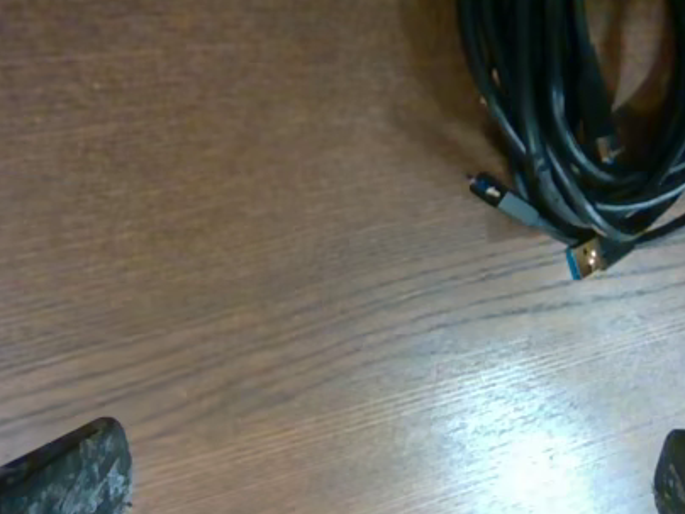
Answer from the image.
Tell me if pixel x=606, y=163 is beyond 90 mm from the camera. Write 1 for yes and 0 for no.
1
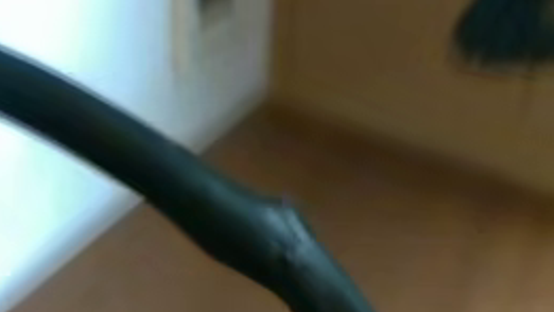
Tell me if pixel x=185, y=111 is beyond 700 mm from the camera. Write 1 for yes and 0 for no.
1
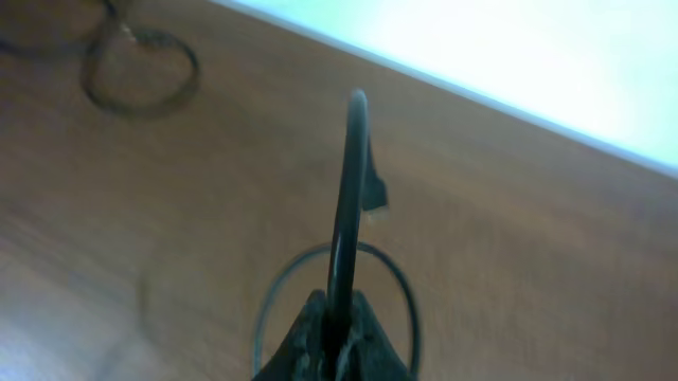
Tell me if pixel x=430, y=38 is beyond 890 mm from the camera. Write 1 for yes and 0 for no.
0
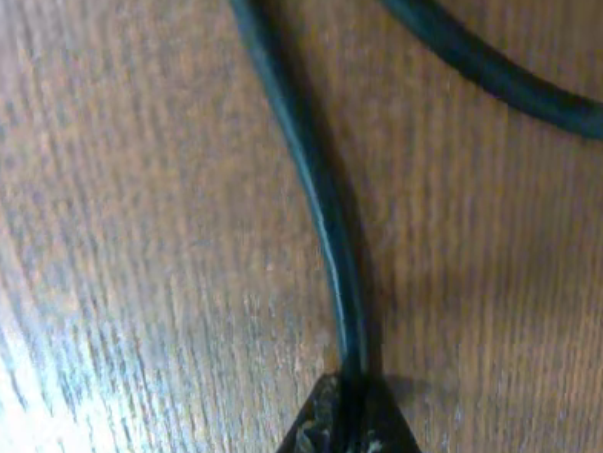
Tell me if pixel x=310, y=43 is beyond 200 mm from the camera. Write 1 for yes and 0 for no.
0
